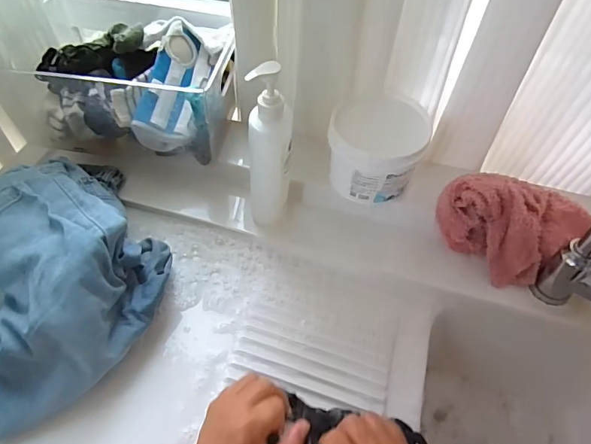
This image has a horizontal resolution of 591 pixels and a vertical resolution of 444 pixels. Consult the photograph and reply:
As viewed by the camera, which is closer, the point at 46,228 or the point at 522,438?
the point at 46,228

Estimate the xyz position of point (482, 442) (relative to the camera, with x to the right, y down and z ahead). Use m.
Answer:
(0.258, 0.307, 0.628)

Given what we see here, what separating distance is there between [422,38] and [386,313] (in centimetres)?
34.2

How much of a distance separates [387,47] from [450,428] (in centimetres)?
53.0

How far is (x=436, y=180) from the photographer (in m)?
0.70

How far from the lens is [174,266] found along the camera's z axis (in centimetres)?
60.3

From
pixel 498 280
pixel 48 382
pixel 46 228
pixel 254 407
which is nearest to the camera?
pixel 254 407

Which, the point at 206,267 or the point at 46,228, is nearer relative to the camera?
the point at 46,228

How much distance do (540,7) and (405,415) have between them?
449 mm

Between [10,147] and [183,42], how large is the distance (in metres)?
0.35

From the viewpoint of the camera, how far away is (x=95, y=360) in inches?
18.17

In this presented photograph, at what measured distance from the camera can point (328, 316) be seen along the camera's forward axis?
56.9 centimetres

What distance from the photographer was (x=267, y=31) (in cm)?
57.7

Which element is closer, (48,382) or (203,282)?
(48,382)

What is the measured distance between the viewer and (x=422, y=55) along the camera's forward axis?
1.767 ft

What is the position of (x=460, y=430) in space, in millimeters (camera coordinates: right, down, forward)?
(232, 295, 636)

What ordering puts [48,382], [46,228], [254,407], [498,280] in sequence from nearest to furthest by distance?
1. [254,407]
2. [48,382]
3. [46,228]
4. [498,280]

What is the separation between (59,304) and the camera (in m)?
0.45

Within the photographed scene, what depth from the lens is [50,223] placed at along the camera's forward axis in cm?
53.2

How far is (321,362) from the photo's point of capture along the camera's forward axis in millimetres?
530

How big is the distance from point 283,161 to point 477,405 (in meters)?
0.46

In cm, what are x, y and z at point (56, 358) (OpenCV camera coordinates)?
(-26.0, 14.8, 45.9)

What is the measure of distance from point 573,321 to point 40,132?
2.898 ft
